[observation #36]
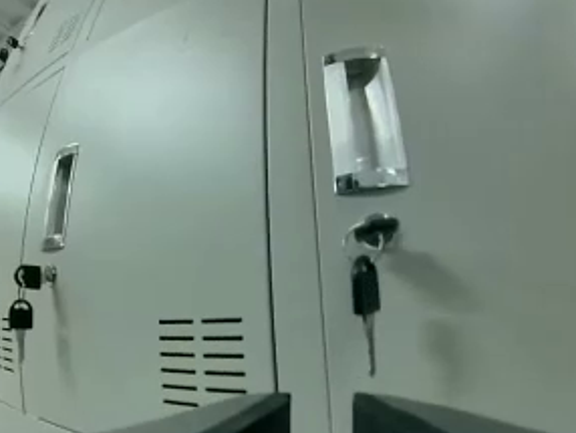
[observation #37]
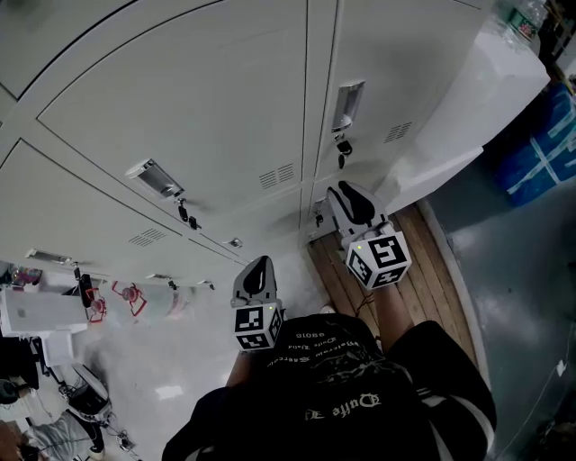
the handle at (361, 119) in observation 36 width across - 45 mm.
